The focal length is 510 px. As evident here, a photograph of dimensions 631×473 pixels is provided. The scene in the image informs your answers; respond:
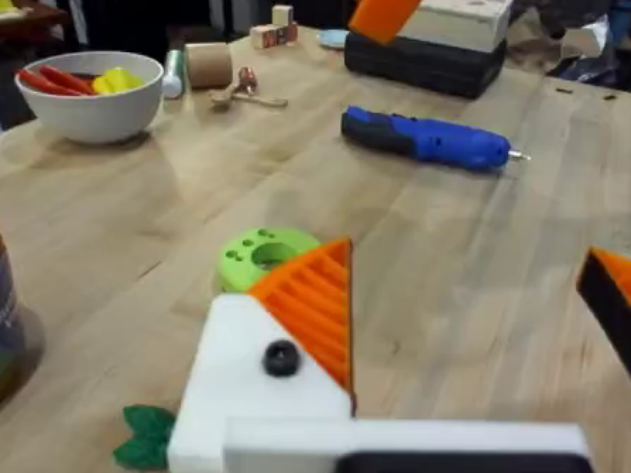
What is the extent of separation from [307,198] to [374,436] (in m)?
0.44

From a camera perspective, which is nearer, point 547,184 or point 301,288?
point 301,288

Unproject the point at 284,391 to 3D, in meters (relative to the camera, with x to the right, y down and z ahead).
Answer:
(-0.007, 0.035, 0.118)

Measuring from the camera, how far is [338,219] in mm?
498

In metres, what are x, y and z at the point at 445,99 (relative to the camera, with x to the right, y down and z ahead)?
(0.196, -0.206, 0.765)

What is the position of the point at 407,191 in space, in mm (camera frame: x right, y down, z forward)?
(98, -48, 544)

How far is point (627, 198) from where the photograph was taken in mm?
548

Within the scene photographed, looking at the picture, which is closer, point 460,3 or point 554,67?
point 460,3

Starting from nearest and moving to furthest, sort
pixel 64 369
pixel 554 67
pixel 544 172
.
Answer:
1. pixel 64 369
2. pixel 544 172
3. pixel 554 67

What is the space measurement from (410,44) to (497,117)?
19.0 centimetres

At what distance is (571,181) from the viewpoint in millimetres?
573

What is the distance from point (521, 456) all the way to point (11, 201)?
53.3 centimetres

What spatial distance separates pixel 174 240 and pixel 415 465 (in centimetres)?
40.0

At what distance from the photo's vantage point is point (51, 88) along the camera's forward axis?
591 mm

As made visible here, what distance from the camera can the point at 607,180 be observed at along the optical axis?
22.80 inches

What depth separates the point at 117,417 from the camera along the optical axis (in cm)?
32.0

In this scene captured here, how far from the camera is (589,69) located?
1042mm

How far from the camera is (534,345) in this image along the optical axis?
1.224 feet

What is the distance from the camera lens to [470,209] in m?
0.52

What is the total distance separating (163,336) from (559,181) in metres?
0.46

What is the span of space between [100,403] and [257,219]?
0.22 metres

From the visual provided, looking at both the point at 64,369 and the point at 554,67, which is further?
the point at 554,67

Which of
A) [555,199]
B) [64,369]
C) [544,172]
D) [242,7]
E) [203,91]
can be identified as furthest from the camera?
[242,7]
